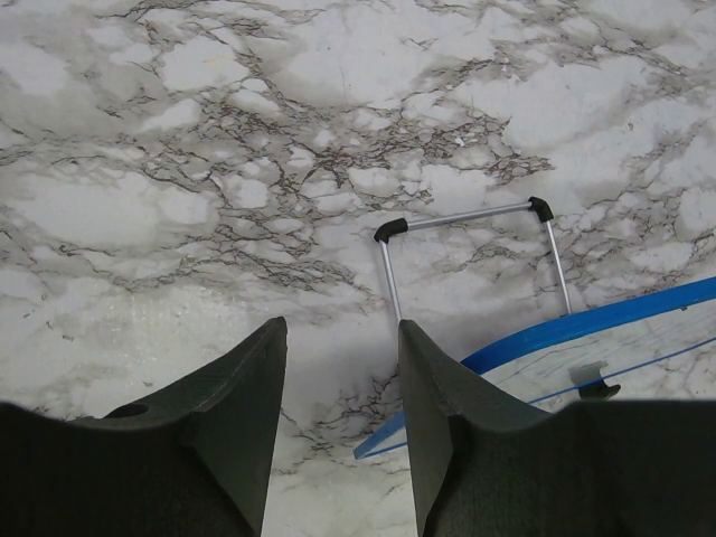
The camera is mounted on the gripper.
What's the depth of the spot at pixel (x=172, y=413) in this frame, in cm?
7.3 centimetres
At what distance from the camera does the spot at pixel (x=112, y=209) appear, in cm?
27.6 centimetres
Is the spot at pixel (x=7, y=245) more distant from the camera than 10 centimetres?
yes
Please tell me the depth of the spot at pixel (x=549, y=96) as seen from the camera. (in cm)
38.6 centimetres
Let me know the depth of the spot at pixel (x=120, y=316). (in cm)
26.9 centimetres
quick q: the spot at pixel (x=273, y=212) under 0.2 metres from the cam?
no
